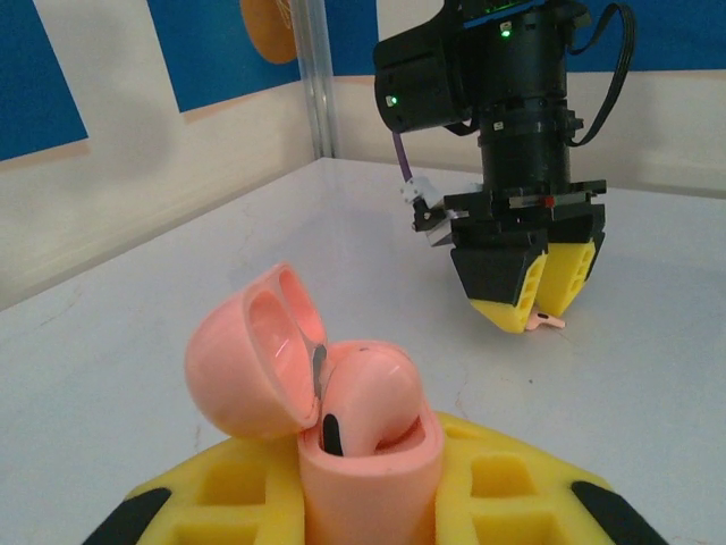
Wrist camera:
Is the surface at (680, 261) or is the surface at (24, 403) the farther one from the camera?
surface at (680, 261)
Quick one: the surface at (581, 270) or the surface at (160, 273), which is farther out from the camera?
surface at (160, 273)
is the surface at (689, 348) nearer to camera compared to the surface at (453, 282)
Yes.
